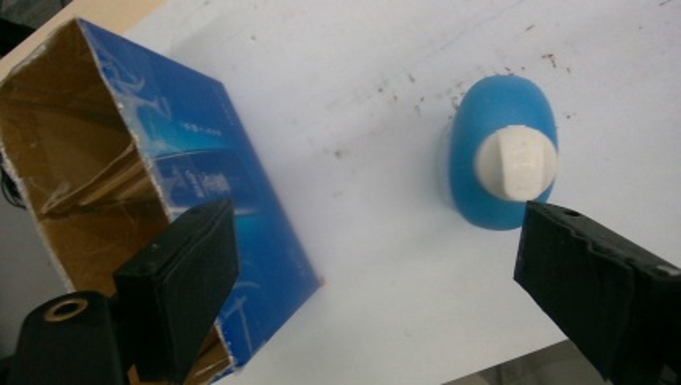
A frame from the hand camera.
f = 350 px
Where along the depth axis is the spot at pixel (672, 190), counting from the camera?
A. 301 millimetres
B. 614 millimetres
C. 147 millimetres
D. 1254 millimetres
A. 301 millimetres
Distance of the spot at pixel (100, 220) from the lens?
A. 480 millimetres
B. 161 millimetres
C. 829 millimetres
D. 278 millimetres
D. 278 millimetres
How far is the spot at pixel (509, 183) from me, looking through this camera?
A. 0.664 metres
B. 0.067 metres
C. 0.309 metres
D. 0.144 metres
D. 0.144 metres
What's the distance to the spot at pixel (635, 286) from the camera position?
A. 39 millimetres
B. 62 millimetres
B. 62 millimetres
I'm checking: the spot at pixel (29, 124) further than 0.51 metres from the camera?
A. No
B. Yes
A. No
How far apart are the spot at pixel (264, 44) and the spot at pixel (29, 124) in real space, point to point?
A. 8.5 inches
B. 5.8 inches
A. 8.5 inches
